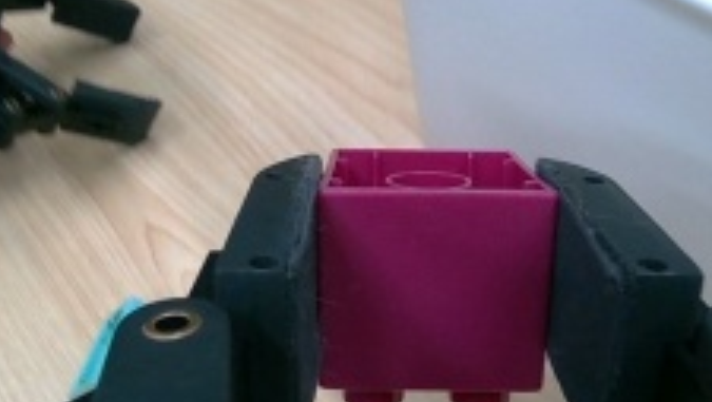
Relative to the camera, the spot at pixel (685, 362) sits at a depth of 0.073m.
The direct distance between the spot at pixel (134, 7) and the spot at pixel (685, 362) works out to 0.345m.
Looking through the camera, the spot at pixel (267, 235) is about 0.082m away.
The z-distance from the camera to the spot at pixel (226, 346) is 0.068m.
